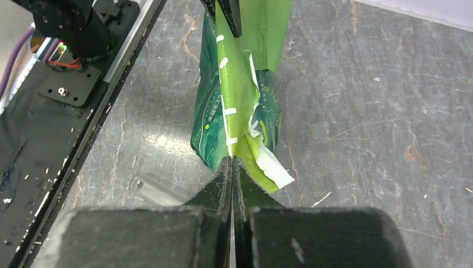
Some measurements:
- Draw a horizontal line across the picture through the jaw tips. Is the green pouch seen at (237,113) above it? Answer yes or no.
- yes
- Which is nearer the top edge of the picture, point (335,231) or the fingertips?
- the fingertips
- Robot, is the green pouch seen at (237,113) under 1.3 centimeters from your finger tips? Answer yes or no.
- no
